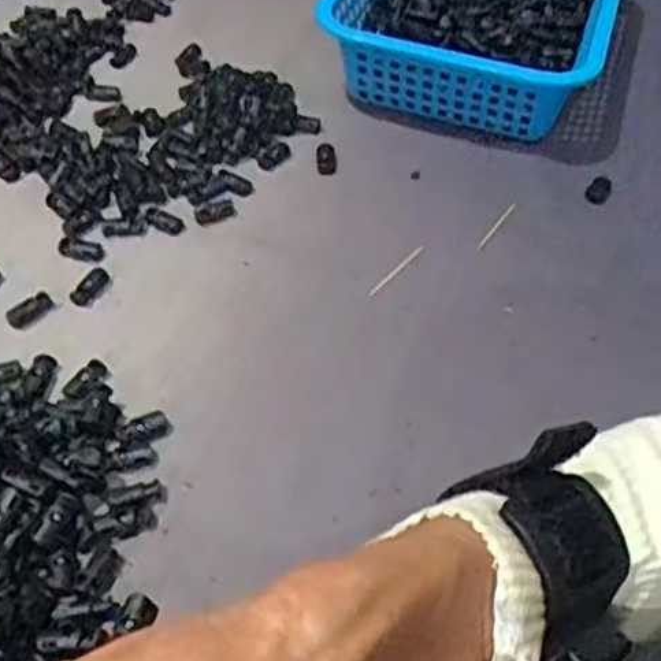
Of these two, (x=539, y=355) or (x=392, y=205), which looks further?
(x=392, y=205)

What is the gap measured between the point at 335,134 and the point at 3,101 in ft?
0.837

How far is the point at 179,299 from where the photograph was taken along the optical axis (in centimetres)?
55.9

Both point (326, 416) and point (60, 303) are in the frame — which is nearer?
point (326, 416)

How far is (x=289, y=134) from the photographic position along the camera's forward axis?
2.182 ft

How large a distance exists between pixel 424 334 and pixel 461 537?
32.1 centimetres

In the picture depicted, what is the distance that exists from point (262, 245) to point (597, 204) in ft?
0.845

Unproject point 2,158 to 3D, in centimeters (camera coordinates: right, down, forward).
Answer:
(-23.6, -12.5, 63.3)

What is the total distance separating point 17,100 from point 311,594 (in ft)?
1.903

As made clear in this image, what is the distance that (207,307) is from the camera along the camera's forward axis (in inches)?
21.86

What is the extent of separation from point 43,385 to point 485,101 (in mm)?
379

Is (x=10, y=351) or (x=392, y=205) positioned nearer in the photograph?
(x=10, y=351)

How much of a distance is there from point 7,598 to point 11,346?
0.559 feet

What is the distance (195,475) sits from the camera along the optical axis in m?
0.471

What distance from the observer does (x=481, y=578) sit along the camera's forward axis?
8.96 inches

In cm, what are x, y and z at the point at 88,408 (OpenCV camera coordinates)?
(-13.0, 4.2, 47.7)

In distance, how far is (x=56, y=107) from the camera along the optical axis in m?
0.673

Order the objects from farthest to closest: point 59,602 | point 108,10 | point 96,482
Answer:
point 108,10, point 96,482, point 59,602

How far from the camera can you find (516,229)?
0.612 metres

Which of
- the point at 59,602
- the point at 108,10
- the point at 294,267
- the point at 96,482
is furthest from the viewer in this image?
the point at 108,10

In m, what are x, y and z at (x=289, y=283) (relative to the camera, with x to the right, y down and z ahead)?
(-0.027, -0.031, 0.568)

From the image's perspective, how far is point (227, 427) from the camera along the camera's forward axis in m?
0.491

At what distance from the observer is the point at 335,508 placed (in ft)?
1.507
